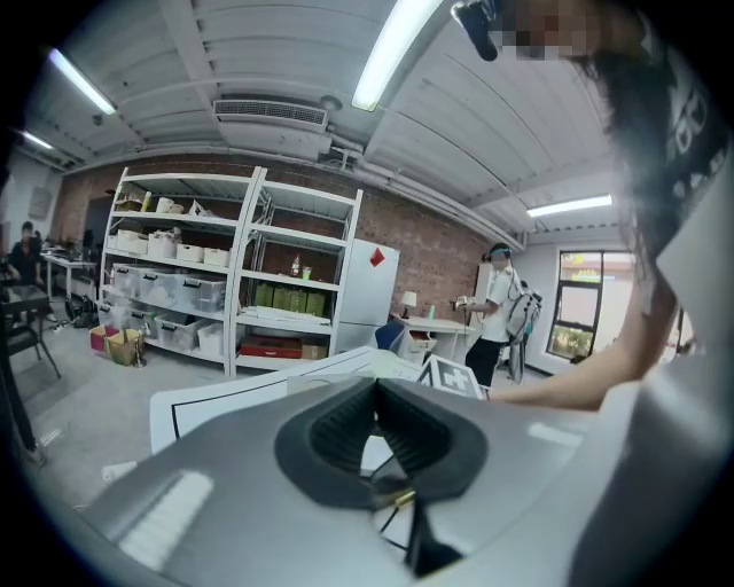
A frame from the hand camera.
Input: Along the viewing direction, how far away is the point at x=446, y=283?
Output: 2.850 metres, roughly.
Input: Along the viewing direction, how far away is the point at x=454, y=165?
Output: 1.878 metres, roughly.
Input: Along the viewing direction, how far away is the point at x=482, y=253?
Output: 3.086 metres, roughly.
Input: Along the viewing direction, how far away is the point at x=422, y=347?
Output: 2.027 metres, roughly.
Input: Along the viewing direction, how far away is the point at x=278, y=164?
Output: 1.817 metres, roughly.
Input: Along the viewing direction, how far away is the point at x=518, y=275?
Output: 3.243 metres, roughly.
